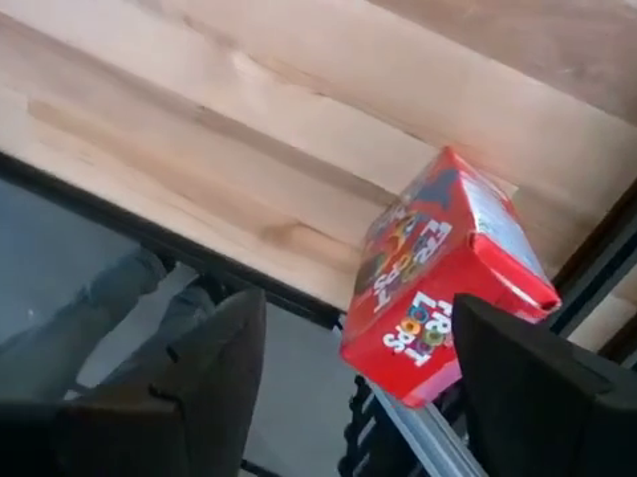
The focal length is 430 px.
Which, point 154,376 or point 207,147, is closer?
point 154,376

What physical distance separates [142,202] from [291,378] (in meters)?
1.317

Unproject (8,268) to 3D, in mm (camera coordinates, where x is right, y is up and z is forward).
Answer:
(-1115, -108, 1532)

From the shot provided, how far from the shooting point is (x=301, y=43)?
23.8 cm

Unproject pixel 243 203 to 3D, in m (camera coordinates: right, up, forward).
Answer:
(-0.050, 0.024, 0.290)

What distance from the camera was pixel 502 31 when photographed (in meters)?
0.217

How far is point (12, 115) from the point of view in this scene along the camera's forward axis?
0.295 meters

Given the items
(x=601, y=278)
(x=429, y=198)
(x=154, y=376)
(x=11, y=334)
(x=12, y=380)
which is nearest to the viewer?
(x=154, y=376)

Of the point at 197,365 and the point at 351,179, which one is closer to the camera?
the point at 197,365

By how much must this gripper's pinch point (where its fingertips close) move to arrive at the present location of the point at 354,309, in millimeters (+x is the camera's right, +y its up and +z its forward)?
(6, -13, 82)

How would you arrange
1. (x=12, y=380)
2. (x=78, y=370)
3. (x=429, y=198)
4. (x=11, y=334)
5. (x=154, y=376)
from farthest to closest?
(x=11, y=334), (x=78, y=370), (x=12, y=380), (x=429, y=198), (x=154, y=376)

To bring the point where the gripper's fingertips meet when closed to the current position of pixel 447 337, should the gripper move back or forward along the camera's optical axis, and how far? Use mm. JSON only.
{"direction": "forward", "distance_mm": 46}

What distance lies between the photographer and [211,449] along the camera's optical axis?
0.228ft

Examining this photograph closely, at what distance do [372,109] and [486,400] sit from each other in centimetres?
19.2

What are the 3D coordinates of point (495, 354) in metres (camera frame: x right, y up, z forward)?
(0.034, -0.022, 0.083)

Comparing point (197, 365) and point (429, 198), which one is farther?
point (429, 198)

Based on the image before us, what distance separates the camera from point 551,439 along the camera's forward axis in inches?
2.63

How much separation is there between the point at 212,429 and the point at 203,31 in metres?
0.236

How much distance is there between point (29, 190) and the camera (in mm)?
317

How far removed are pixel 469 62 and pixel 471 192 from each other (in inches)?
3.44

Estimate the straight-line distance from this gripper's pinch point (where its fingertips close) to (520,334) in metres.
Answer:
0.040

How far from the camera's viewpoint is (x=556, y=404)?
0.065 meters

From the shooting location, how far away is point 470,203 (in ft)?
0.546

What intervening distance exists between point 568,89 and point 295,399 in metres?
1.515

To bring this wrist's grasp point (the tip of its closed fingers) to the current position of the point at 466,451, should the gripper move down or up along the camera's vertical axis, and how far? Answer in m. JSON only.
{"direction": "down", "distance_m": 0.103}

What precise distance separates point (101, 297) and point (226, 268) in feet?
3.180

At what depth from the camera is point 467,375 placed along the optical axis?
9.5 centimetres
